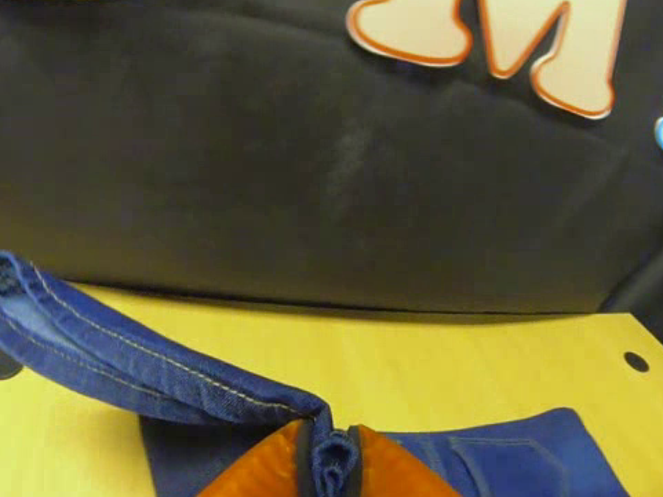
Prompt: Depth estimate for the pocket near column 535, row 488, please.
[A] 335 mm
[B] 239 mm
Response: A

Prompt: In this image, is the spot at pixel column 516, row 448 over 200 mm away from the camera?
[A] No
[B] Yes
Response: B

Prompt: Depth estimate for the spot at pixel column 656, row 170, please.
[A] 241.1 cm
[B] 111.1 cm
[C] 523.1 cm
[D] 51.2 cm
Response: D

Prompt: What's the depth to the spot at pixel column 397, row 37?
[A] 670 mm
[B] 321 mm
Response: B

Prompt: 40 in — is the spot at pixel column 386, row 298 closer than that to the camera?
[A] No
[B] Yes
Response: B

